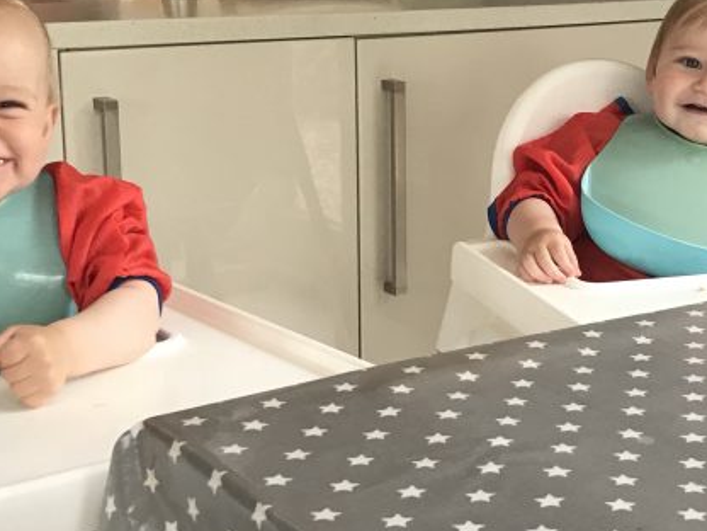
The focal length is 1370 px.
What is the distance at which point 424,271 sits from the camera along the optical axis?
2.21 metres

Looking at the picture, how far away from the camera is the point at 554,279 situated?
125 cm

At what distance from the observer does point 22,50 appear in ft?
3.91

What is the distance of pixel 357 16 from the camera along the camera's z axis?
203 centimetres

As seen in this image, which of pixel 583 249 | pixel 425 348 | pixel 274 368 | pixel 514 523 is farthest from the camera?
pixel 425 348

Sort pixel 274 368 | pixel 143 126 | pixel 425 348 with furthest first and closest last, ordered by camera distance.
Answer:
pixel 425 348 > pixel 143 126 > pixel 274 368

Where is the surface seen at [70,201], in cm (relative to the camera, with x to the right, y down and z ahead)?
(-25, -6, 123)

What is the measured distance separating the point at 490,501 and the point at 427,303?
1.55m

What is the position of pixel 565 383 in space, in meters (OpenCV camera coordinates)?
(0.13, 0.07, 0.84)

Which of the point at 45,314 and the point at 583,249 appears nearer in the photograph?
the point at 45,314

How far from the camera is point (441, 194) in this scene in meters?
2.18

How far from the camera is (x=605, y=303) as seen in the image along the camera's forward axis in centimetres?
118

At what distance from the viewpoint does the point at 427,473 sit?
0.71 metres

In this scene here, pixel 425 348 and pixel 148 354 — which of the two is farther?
pixel 425 348

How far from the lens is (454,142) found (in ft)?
7.05

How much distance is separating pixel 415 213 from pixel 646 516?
1.53 meters

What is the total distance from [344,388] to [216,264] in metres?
1.19

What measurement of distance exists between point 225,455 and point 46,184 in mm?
577

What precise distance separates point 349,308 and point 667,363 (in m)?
1.30

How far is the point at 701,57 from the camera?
1480mm

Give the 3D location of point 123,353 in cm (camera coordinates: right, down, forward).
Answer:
(-18, 7, 108)

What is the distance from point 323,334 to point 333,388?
130cm

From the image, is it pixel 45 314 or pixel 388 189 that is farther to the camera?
pixel 388 189
